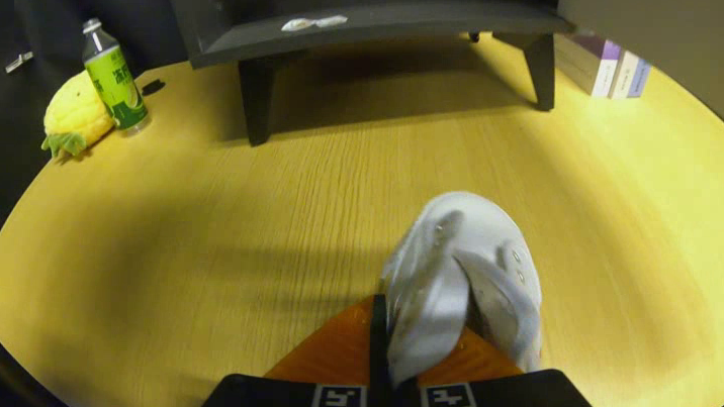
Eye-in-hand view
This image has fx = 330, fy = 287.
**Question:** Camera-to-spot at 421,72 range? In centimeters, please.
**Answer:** 38.6 centimeters

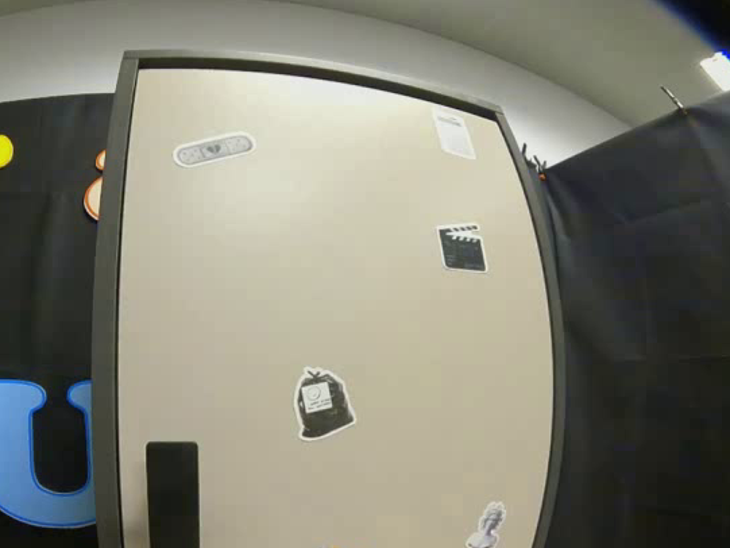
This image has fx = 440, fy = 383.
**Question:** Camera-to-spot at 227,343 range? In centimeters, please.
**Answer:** 25.6 centimeters

